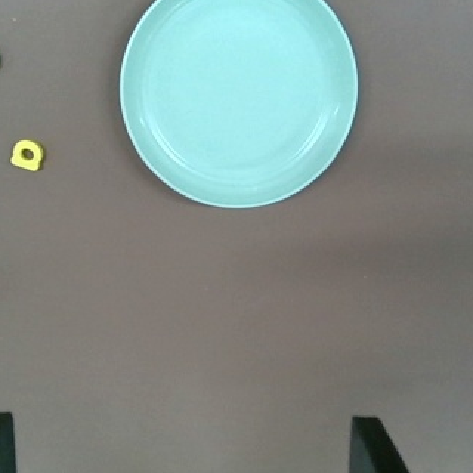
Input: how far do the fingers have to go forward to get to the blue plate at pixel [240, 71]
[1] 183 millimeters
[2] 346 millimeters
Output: 2
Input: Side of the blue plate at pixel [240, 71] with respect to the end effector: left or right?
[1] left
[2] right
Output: 2
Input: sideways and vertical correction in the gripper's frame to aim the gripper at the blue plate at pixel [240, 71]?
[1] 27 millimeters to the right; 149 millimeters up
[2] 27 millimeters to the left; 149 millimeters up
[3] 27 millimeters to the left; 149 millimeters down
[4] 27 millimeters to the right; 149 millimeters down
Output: 1
